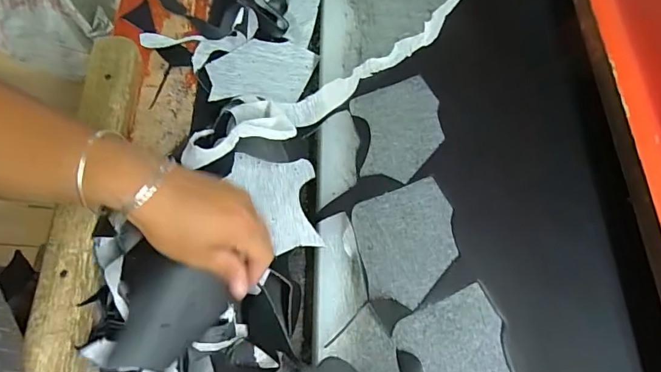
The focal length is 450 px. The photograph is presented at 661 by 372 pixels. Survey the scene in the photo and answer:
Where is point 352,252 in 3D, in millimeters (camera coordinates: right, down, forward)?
(20, 63, 424)

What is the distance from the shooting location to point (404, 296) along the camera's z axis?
42.0 centimetres

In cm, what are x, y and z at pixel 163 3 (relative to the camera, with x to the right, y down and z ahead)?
(-20.0, -21.9, 52.2)

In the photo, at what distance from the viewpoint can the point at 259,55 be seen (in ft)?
1.718

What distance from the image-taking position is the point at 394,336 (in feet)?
1.335

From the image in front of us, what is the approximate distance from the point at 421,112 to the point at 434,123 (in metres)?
0.018

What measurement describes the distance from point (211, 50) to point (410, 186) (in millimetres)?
267

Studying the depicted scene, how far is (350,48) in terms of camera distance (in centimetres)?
52.3

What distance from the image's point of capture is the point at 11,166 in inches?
11.51

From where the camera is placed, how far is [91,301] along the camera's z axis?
1.207 feet

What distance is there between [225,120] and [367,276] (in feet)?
0.703

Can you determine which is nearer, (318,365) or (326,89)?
(318,365)

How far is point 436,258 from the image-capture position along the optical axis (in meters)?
0.442

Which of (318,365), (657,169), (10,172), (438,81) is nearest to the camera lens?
(10,172)

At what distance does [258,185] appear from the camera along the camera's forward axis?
0.444 meters

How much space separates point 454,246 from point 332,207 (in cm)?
12.6

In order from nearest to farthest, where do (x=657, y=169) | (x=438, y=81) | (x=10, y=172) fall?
(x=10, y=172)
(x=657, y=169)
(x=438, y=81)

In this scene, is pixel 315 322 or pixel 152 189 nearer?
pixel 152 189

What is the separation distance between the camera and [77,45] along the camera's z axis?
1.185 m

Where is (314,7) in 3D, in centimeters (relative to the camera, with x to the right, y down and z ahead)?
(-2.1, -22.1, 55.3)

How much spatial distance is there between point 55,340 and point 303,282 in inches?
8.60

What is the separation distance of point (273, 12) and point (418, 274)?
352 millimetres

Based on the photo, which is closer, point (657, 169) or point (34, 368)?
point (34, 368)
